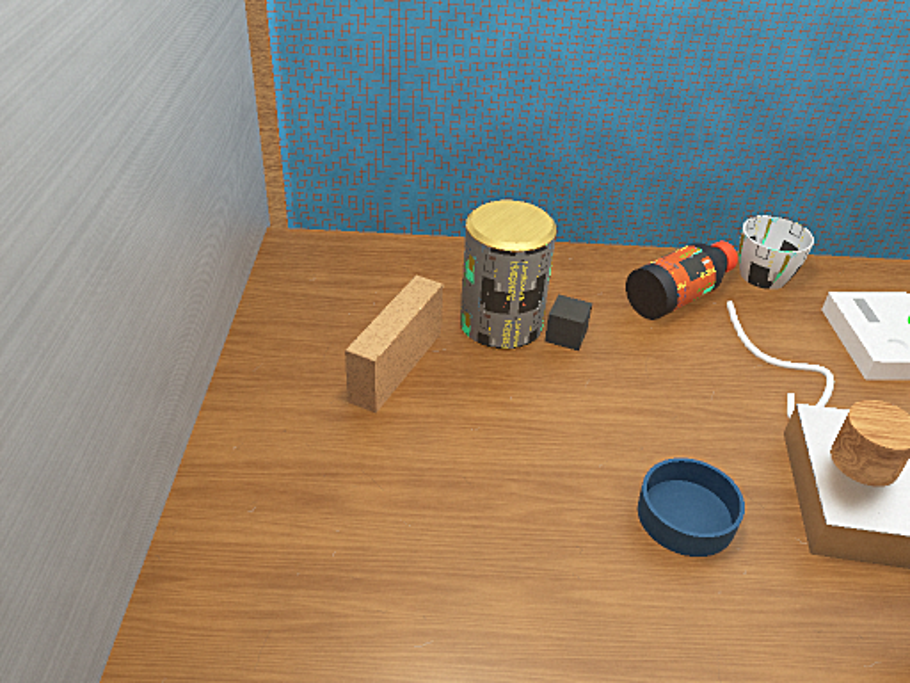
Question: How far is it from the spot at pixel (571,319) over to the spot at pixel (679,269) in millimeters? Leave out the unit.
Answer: 118

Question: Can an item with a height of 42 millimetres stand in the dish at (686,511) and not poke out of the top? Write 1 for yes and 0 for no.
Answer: 0

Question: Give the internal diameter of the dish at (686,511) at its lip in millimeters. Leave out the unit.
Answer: 64

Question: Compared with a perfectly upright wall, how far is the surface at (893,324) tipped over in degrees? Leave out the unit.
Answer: 90

